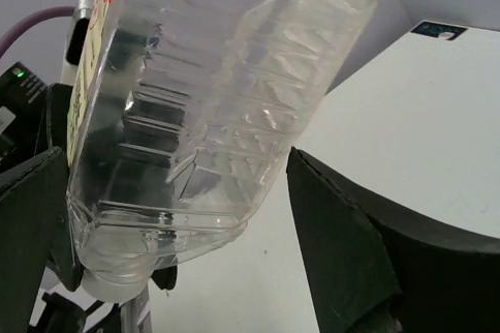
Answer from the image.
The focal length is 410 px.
Operator: how far is the hand from the small label at 1,120 at the finger tips
(Unit: cm) Format: JSON
Robot: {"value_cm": 23.0}
